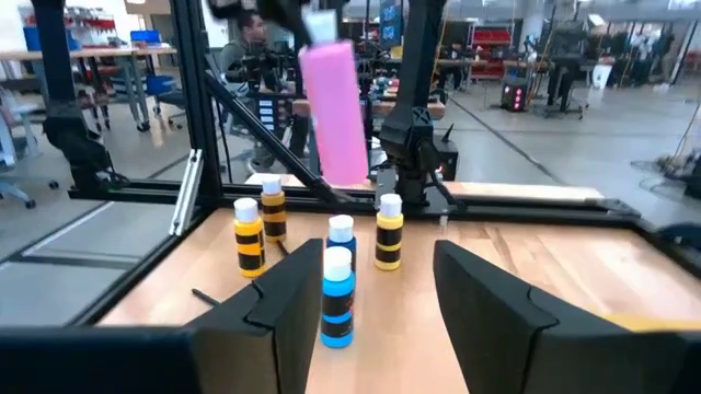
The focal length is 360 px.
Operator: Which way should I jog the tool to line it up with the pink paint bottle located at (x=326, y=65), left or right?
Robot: Left.
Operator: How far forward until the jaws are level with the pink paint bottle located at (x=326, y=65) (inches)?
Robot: Approximately 9.4 inches.
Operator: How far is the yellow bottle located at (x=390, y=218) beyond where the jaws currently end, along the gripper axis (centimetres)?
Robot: Approximately 31.4 centimetres.
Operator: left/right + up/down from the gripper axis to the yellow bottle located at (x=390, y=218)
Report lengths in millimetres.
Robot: Right: 41 millimetres, down: 131 millimetres.
